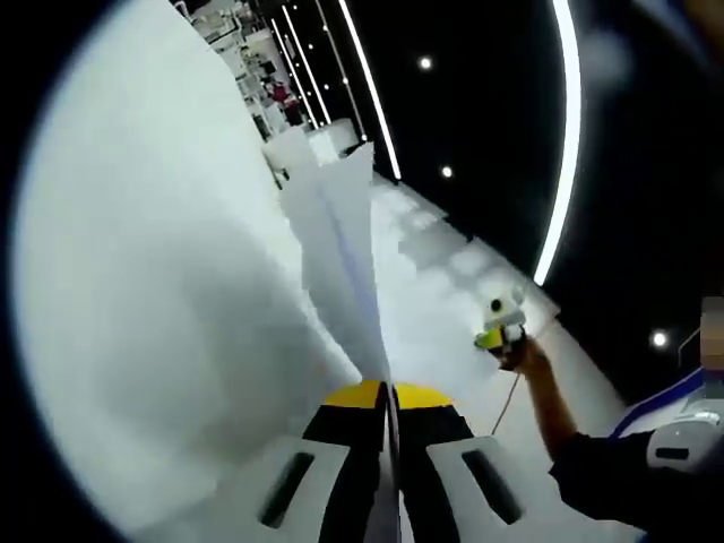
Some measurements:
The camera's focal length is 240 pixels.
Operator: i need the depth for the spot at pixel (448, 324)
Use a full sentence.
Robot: Measured from the camera, the spot at pixel (448, 324) is 269 centimetres away.
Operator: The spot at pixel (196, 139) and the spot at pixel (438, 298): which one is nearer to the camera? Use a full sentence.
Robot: Looking at the spot at pixel (196, 139) and the spot at pixel (438, 298), the camera sits closer to the spot at pixel (196, 139).
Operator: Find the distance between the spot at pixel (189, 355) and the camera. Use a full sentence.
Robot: The estimated depth of the spot at pixel (189, 355) from the camera is 7 centimetres.
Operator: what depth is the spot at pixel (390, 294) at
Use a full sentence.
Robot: In camera coordinates, the spot at pixel (390, 294) has a depth of 314 centimetres.
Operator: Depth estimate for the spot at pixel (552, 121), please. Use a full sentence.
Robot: The estimated depth of the spot at pixel (552, 121) from the camera is 149 centimetres.
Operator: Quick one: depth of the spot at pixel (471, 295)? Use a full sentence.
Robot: Seen from the camera, the spot at pixel (471, 295) lies at a depth of 284 centimetres.
